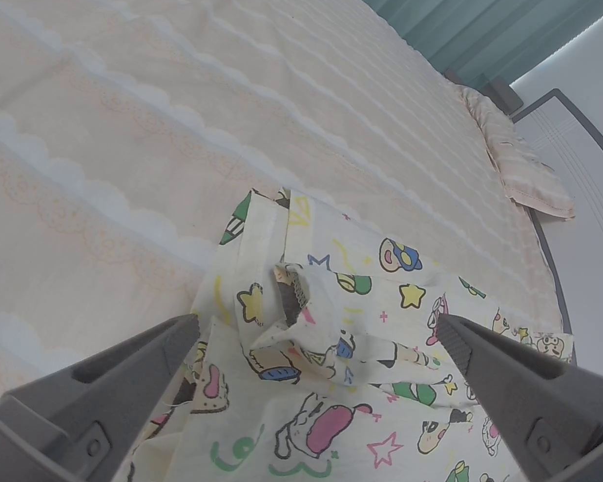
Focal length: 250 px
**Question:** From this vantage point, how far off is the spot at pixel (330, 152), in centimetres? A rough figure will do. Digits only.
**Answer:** 22

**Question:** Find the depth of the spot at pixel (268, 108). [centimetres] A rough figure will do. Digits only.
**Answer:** 20

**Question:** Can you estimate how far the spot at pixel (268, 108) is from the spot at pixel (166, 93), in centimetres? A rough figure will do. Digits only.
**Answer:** 8

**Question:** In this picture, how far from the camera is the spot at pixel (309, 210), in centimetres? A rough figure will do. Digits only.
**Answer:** 17

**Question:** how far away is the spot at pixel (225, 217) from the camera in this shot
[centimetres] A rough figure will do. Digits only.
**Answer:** 14

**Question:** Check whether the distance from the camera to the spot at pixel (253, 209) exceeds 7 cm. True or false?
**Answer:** true

